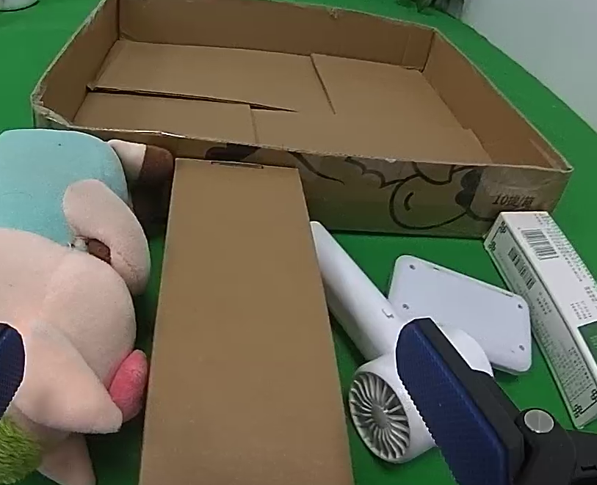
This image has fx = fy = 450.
Of the white-and-green carton @ (568, 308) and the plush toy @ (54, 271), the one sitting further away is the white-and-green carton.
The long brown box @ (245, 381) is at a depth of 0.187 m.
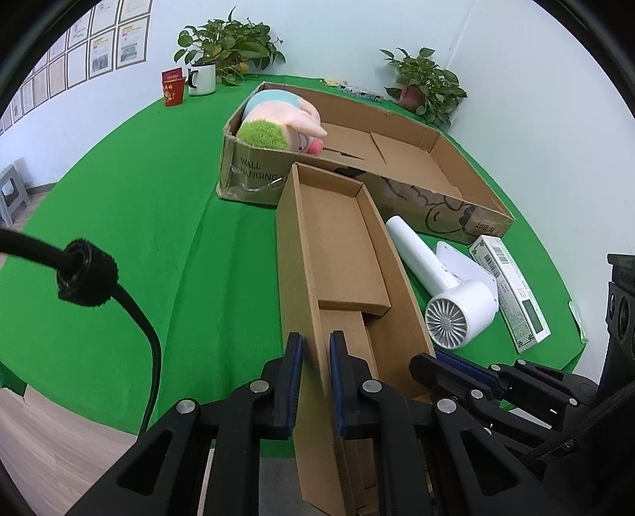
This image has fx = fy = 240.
Of the green table @ (139, 237) and pixel (395, 97), the one sitting further away is pixel (395, 97).
The long narrow brown cardboard box @ (341, 253) is at a depth of 0.210 m.
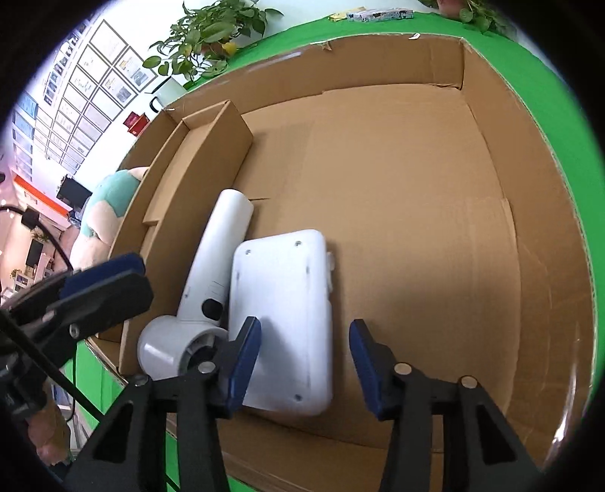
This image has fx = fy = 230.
Of the narrow cardboard insert @ (205, 151) and the white flat rounded panel @ (281, 313), the one sitting further away is the narrow cardboard insert.
The long handle @ (216, 261) is at a depth of 0.140 m.
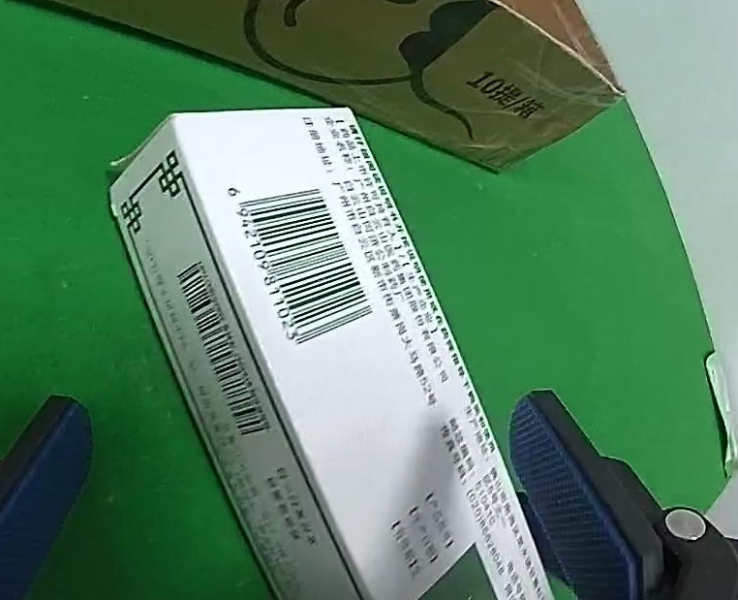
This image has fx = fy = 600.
Of the long white carton @ (328, 418) and pixel (398, 61), the one sitting further away is pixel (398, 61).
Pixel (712, 189) is at a depth of 0.630 m.
